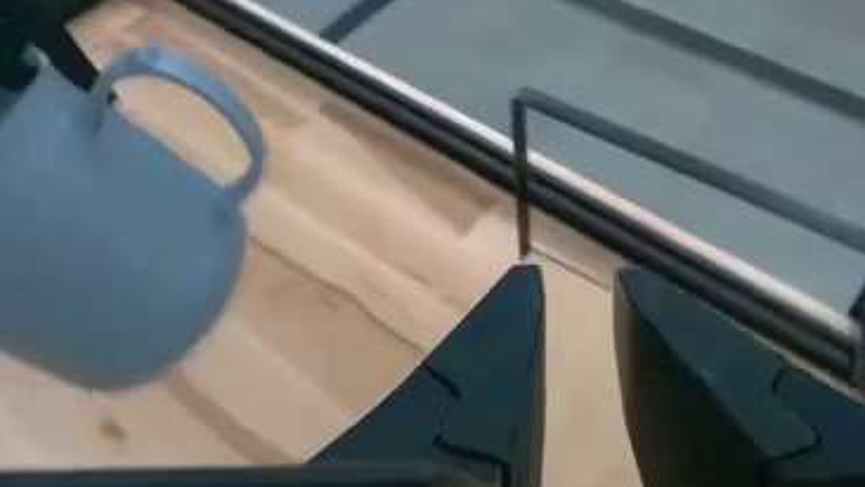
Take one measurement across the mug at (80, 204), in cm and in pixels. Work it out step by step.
Physical span ~ 10.7 cm
Opposite edges: (9, 354), (156, 47)
Span in the image = sqrt((156 - 9)**2 + (354 - 47)**2) = 340 px
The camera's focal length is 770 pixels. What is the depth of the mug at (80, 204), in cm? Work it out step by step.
Distance = focal length * physical span / span in the image = 770 * 10.7 / 340 = 24.2 cm
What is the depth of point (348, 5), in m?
2.075
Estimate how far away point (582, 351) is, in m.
0.430
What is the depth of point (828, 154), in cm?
167.3
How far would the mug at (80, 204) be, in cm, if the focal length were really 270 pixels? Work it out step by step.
Distance = focal length * physical span / span in the image = 270 * 10.7 / 340 = 8.5 cm
